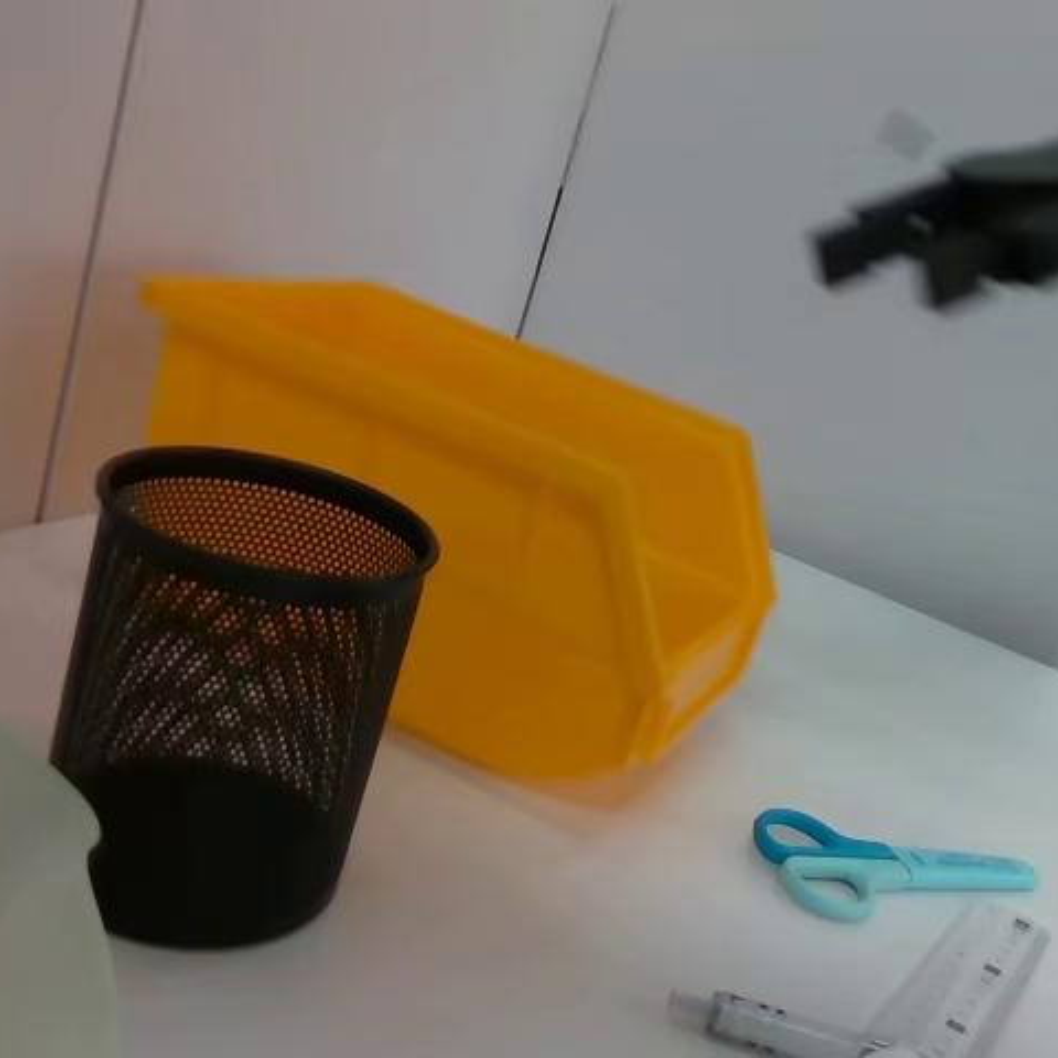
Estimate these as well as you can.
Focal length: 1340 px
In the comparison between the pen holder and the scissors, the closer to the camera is the pen holder.
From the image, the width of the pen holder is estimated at 7.5 centimeters.
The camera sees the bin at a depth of 42.6 centimeters.
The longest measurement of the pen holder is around 12.7 centimeters.
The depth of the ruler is 41.9 centimeters.
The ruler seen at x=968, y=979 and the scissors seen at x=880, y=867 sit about 5.6 centimeters from each other.
